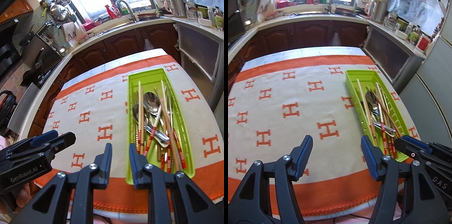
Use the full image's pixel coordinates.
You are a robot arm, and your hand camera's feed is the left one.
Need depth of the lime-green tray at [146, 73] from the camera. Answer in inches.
11.9
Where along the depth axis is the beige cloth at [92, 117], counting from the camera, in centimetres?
34.6
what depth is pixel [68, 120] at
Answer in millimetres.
404
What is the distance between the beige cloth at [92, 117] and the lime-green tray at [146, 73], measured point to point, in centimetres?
22.4
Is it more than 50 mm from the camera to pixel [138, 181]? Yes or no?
Yes
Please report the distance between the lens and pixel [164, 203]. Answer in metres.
0.037
